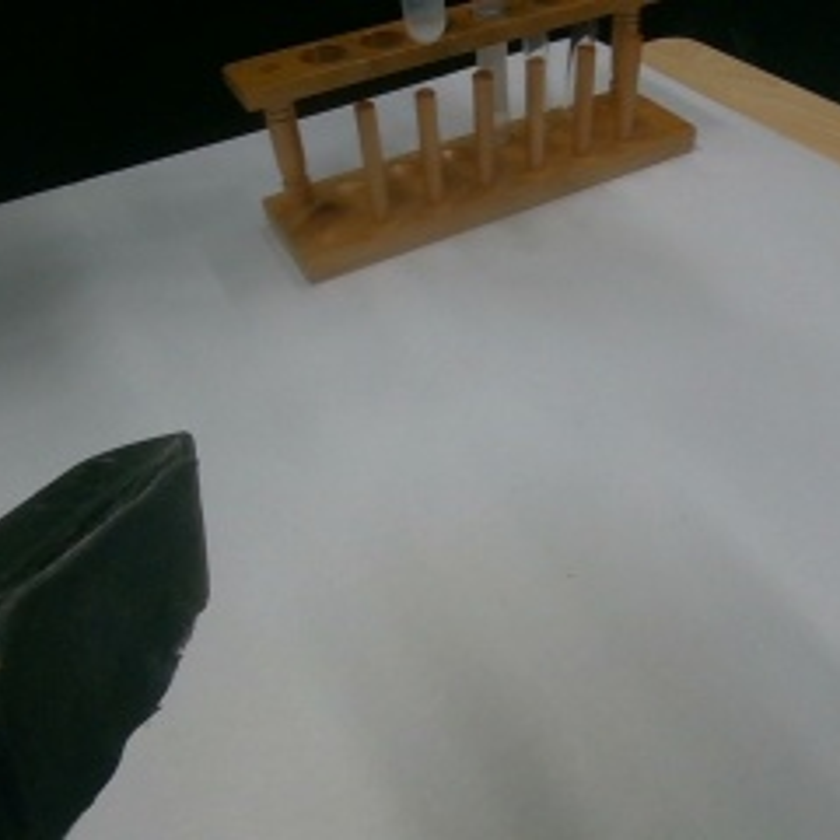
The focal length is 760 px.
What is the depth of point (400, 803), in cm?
20.8
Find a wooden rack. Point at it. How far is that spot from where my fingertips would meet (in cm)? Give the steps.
Where the fingertips would meet: at (556, 463), depth ≈ 11.2 cm
Wooden rack: at (365, 215), depth ≈ 39.0 cm
Forward = object depth - fingertip depth = 39.0 - 11.2 = 27.8 cm
Right of the fingertips ≈ -7.6 cm
Down from the fingertips ≈ -11.1 cm
Total distance = sqrt(forward^2 + right^2 + down^2) = sqrt(27.8^2 + (-7.6)^2 + (-11.1)^2) = 30.9 cm
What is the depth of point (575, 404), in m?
0.310
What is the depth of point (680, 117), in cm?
44.7
